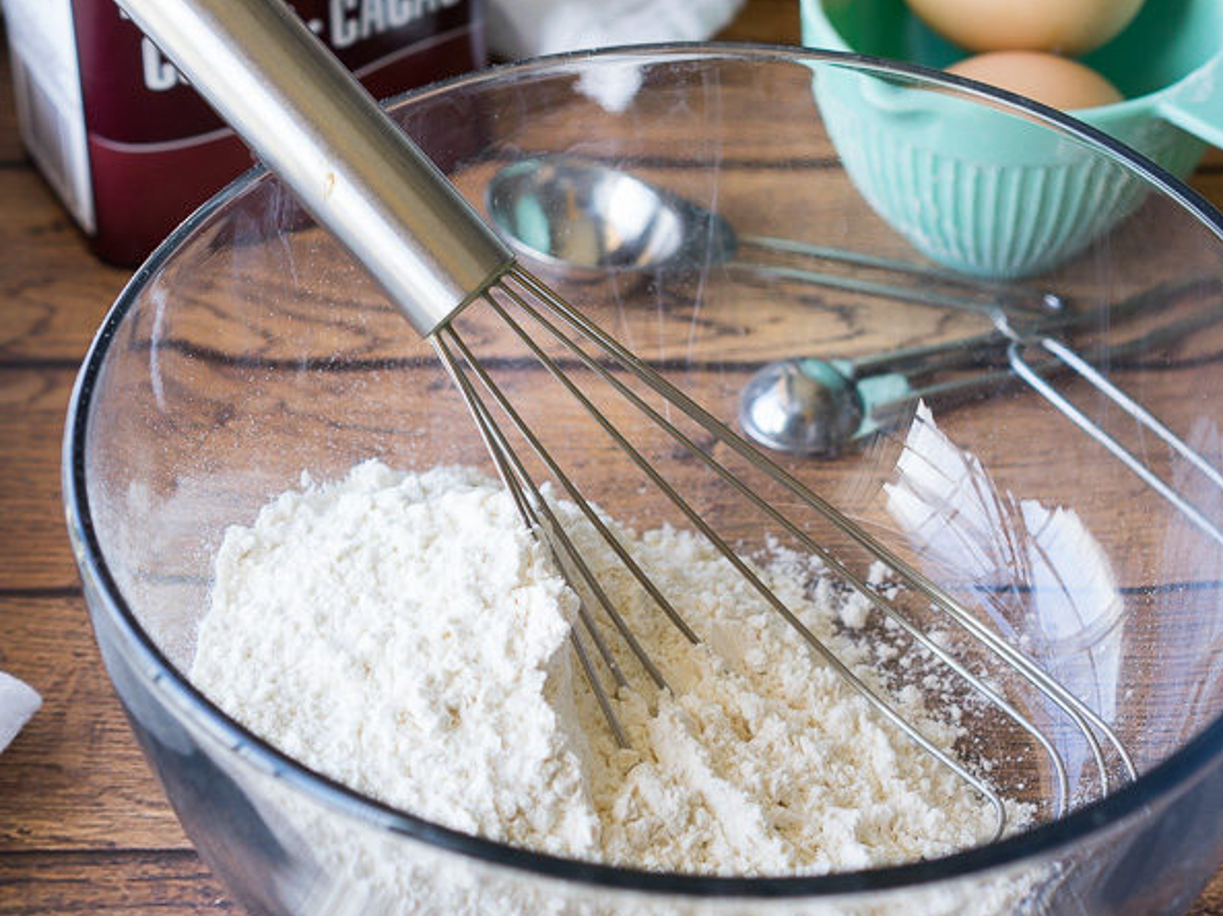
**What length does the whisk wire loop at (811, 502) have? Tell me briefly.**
I'd put the whisk wire loop at (811, 502) at 15.2 centimeters.

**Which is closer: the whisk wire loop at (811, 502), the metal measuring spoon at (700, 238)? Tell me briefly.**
The whisk wire loop is in front.

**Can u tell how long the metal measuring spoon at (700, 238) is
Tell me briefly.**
I'd put the metal measuring spoon at (700, 238) at 13.1 centimeters.

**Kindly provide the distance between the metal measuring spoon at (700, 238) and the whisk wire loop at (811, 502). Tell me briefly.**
I get 12.2 centimeters.

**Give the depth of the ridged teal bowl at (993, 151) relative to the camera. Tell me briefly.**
Close to 62.5 centimeters.

